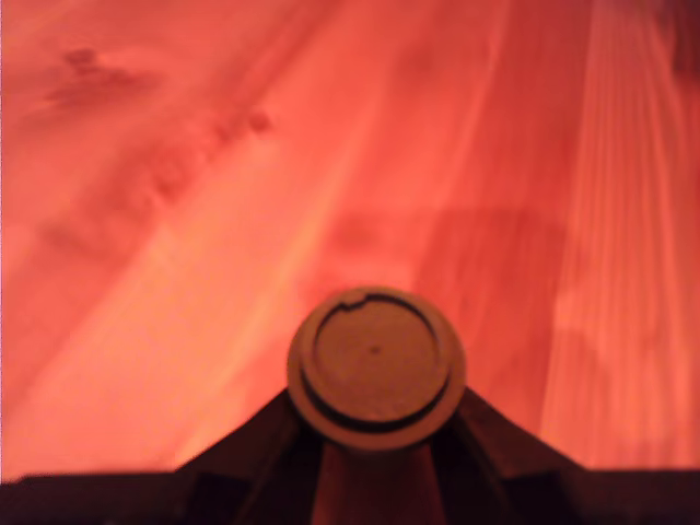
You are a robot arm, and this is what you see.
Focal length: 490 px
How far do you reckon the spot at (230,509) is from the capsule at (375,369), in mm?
roughly 37 mm
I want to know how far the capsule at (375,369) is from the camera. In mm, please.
roughly 93 mm
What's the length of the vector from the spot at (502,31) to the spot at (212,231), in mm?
roughly 196 mm
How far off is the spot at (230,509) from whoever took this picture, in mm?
roughly 63 mm
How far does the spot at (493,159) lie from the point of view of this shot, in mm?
roughly 204 mm
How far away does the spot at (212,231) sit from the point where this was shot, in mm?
roughly 179 mm
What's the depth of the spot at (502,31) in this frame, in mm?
roughly 268 mm
